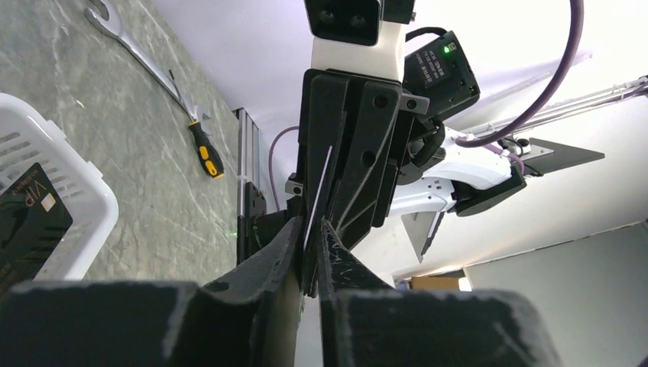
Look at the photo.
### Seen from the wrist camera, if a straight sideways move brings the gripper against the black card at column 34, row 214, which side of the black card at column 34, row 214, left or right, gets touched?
right

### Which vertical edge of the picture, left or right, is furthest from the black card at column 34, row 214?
right

